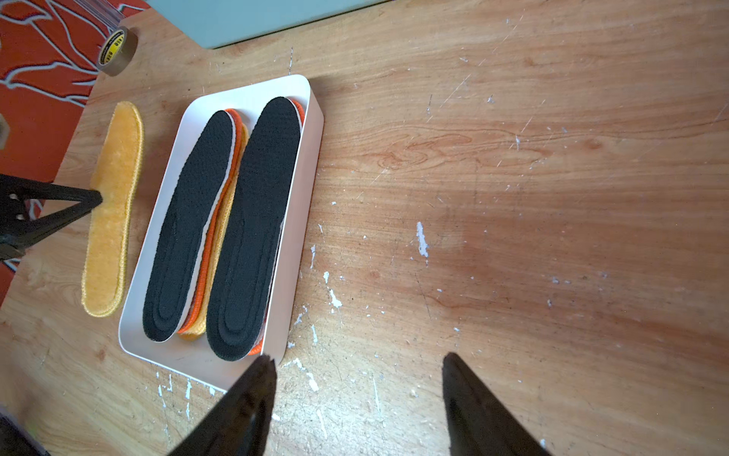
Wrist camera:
Operator: Please report the left/right offset of the storage box at <185, 357> from the gripper. I need it in mm.
Robot: It's 164 mm to the left.
Operator: Are the gripper fingertips closer than 400 mm to the black insole at <246, 262>? True or false?
Robot: True.
Operator: Looking down from my wrist, is the fuzzy amber-yellow insole at <115, 176> off to my left? True or false?
Robot: True.
Operator: With 140 mm more along my pointing direction, would I still be short of the fuzzy amber-yellow insole at <115, 176>? True or false?
Robot: True.
